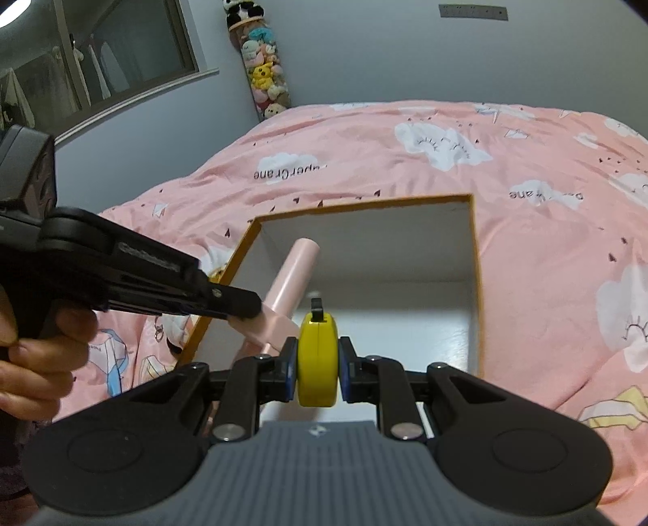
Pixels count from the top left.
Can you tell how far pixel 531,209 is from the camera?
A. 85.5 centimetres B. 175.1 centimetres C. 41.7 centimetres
C
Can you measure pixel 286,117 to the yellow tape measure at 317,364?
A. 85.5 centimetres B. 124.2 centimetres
B
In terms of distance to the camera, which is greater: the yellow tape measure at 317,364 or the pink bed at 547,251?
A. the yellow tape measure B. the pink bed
B
